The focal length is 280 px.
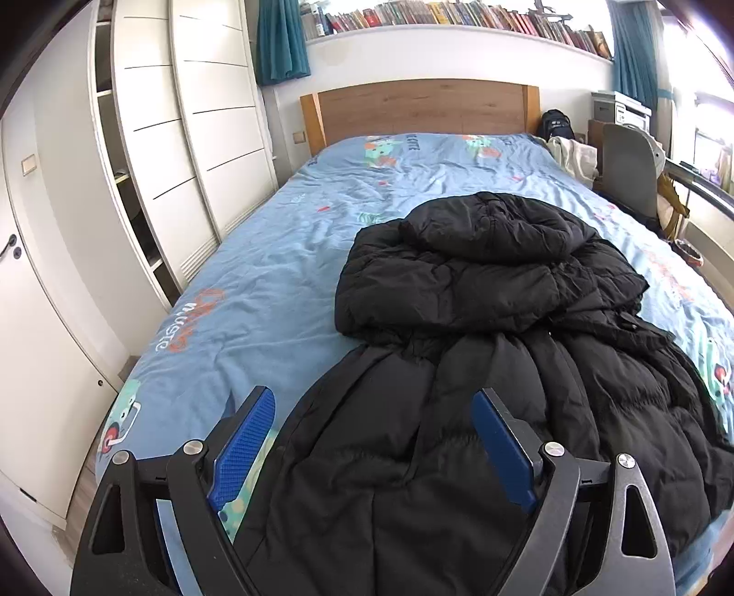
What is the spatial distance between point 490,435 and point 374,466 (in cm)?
15.2

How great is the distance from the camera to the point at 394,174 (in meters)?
1.081

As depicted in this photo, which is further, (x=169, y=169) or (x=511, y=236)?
(x=169, y=169)

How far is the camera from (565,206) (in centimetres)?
69.5

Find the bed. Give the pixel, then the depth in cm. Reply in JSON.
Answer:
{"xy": [257, 284], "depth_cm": 54.8}

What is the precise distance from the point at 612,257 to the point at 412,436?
16.32 inches

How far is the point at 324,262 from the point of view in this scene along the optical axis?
56.6 centimetres

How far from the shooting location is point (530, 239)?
12.03 inches

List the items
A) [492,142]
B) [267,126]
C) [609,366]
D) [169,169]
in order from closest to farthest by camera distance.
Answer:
1. [609,366]
2. [169,169]
3. [492,142]
4. [267,126]

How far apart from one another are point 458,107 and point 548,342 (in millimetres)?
1784

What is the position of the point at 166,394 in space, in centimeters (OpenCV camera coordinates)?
(-33.9, 13.7, 35.7)

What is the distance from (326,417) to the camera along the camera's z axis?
256 millimetres

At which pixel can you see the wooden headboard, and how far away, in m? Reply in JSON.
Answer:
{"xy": [422, 107], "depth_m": 1.437}

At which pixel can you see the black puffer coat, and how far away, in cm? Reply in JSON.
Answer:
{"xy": [482, 344], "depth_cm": 27.6}

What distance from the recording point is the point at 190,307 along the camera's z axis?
53.8 cm

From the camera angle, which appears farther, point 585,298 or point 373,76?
point 373,76

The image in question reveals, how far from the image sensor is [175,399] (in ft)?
1.149

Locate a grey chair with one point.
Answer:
(629, 169)

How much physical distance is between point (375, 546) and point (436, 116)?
1.968m

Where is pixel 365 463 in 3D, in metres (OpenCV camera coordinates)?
(-0.006, 0.127, 0.212)

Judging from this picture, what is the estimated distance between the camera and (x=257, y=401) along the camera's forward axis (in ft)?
0.321
